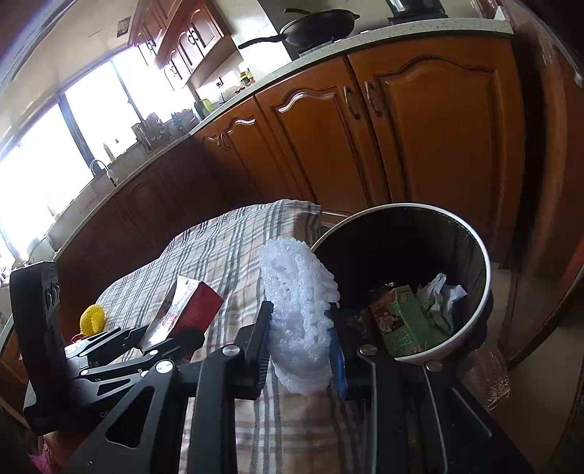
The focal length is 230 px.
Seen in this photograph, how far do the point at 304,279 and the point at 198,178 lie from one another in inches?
65.37

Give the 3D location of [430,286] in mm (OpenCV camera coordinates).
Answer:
(165, 44, 241)

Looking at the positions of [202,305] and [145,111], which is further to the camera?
[145,111]

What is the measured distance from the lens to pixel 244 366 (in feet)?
0.245

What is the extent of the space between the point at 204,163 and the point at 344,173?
1.185m

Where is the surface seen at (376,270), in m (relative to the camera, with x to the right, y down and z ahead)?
(0.116, 0.030, 0.313)

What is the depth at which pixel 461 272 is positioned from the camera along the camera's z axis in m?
0.216

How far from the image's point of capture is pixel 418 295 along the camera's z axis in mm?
250

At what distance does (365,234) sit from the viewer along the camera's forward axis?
11.38 inches

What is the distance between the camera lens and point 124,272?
1286 millimetres

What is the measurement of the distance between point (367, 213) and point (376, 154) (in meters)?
0.464

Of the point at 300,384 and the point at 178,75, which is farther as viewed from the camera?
the point at 178,75

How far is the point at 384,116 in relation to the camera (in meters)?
0.514

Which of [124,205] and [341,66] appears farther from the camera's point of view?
[124,205]

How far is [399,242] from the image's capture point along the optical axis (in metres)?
0.283

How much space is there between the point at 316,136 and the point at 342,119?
0.480ft

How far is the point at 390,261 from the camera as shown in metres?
0.302

